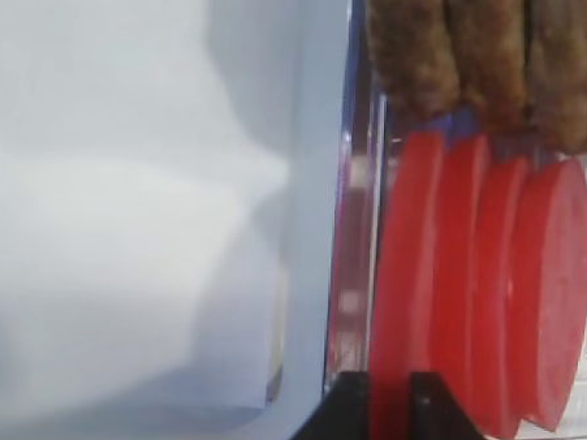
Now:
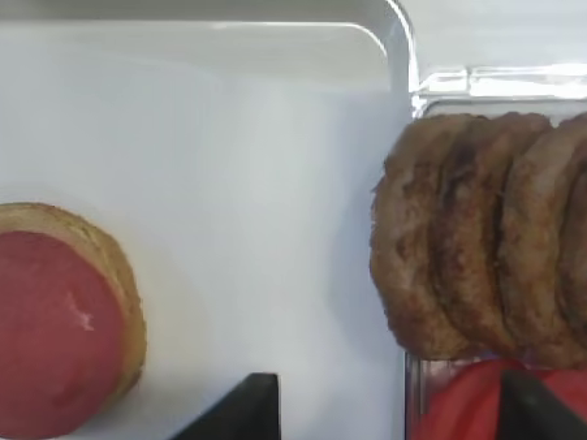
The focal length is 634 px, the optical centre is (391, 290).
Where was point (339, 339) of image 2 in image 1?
[222, 107]
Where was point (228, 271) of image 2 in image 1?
out of view
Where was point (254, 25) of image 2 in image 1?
out of view
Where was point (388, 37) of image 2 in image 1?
out of view
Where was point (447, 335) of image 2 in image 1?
[446, 63]
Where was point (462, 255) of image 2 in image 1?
out of view
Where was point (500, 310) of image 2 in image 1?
[525, 31]
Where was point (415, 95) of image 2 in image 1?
out of view
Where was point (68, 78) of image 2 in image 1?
out of view
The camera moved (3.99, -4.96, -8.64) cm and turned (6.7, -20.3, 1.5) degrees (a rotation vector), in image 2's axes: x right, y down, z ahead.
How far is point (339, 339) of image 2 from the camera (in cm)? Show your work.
Match in image 1: (222, 107)
Lens distortion: small
Without the rotation = (222, 107) rotated by (-6.7, 20.3, -1.5) degrees = (449, 191)
Parallax in y = 191 − 339 = -148 px
Pixels from centre = 191 − 290 = -99 px
Depth = (focal length × move down − pixels from centre × move ahead) ÷ parallax = (634 × (-4.96) − (-99) × (-8.64)) ÷ (-148) = (-3144.64 − 855.36) ÷ (-148) = -4000 ÷ (-148) = 27.0 cm
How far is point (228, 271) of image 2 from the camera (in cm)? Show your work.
Match in image 1: out of view, so can't triangulate
Depth by eye ≈ 27.1 cm
